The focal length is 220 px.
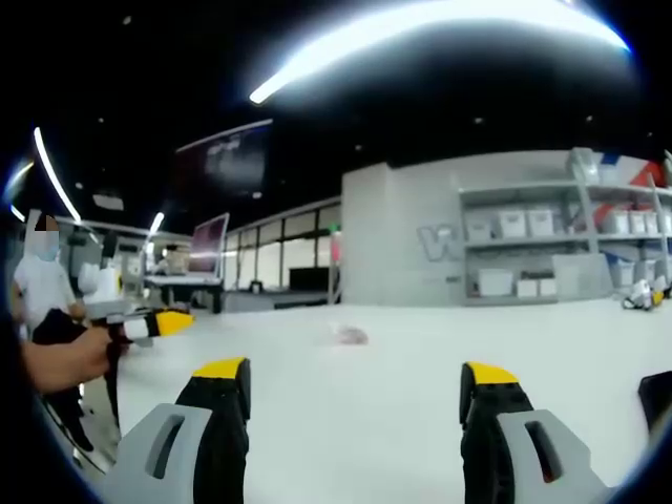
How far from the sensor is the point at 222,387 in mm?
69

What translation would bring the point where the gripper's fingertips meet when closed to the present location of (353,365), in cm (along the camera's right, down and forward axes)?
(-0.7, 11.2, 20.4)

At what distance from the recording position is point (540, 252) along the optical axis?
197.8 centimetres

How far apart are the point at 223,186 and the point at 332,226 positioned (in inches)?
125.41

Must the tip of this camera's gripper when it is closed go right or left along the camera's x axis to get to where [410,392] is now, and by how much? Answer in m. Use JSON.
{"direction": "right", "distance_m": 0.061}

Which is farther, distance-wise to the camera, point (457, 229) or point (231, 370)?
point (457, 229)

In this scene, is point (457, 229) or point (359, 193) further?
point (359, 193)

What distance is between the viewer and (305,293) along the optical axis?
3.033 metres

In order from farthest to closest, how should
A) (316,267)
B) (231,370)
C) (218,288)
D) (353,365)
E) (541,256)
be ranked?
(316,267)
(541,256)
(218,288)
(353,365)
(231,370)

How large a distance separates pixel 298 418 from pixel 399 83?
2.717 m

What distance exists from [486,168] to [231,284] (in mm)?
6015

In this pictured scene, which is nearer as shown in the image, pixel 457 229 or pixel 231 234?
pixel 457 229

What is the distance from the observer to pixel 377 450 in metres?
0.125

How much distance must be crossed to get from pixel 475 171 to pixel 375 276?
199.2 cm

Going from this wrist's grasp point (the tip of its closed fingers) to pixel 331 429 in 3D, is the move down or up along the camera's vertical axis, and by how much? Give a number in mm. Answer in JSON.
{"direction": "down", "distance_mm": 93}

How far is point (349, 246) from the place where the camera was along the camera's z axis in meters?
3.119

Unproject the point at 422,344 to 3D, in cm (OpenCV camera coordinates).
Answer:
(15.6, 18.0, 44.2)

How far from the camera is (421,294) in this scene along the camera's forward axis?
8.950 feet

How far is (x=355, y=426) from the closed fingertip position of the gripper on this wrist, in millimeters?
101

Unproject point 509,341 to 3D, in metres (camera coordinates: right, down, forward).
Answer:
(0.349, 0.175, 0.374)

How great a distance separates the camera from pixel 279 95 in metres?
1.963

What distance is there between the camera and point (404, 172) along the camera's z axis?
3.010 meters

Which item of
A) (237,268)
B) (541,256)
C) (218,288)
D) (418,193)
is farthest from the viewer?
(237,268)

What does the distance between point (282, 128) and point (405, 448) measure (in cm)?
334.9

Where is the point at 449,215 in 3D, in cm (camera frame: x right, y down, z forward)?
(128.4, -59.6, 264.1)

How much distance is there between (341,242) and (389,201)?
2.900 ft

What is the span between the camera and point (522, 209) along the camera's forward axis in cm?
204.6
